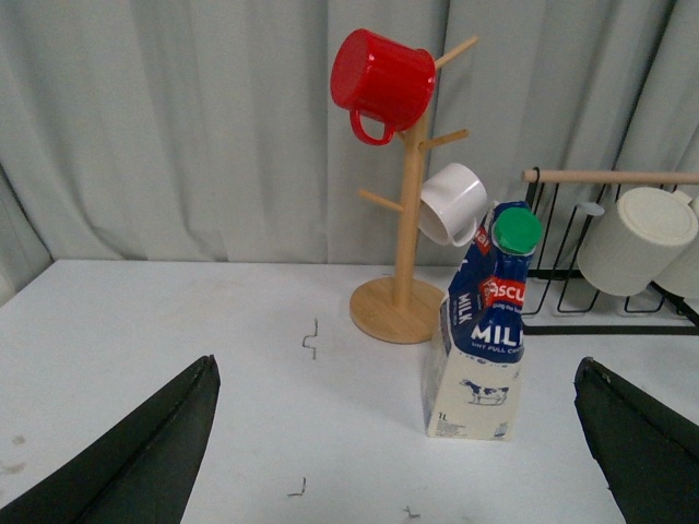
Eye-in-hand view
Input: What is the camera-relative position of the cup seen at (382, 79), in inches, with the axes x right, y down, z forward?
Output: 1.1, -6.1, 14.0
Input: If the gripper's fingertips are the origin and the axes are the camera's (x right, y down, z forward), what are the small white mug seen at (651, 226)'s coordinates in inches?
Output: 11.2, -2.5, 12.5
